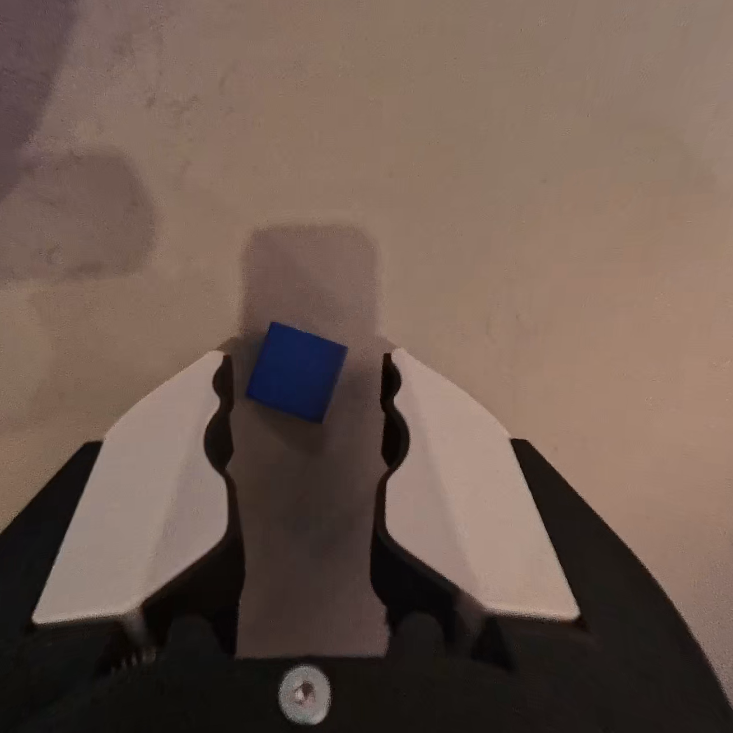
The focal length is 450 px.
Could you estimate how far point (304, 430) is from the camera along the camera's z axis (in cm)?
15.8

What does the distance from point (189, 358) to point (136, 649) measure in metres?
0.110

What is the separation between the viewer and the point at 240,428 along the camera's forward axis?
0.510ft

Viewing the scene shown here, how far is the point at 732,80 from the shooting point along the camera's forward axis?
183 millimetres

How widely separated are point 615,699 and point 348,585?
0.367 feet

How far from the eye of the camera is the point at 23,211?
153 mm

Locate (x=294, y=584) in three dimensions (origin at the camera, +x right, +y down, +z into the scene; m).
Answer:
(-0.027, 0.076, 0.153)

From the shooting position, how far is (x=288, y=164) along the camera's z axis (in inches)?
6.48

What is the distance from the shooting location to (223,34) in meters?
0.166

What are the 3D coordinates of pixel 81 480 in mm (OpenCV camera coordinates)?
(-53, 21, 77)

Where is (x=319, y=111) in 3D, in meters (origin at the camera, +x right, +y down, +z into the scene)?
(-0.019, -0.093, 0.167)

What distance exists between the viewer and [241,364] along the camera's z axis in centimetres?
15.8

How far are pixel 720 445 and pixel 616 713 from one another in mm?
149

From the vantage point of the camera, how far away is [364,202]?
6.55 inches

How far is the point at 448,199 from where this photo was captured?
170 mm

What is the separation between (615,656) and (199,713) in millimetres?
52
